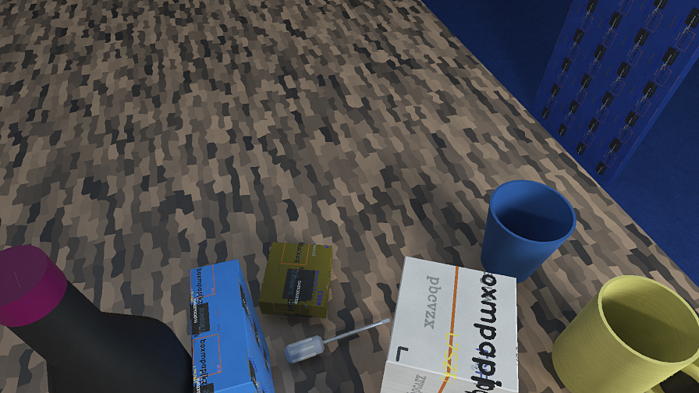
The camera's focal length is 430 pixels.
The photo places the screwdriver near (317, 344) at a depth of 45.0 cm.
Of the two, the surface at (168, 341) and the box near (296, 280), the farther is the box near (296, 280).
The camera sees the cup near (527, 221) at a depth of 52.4 cm.
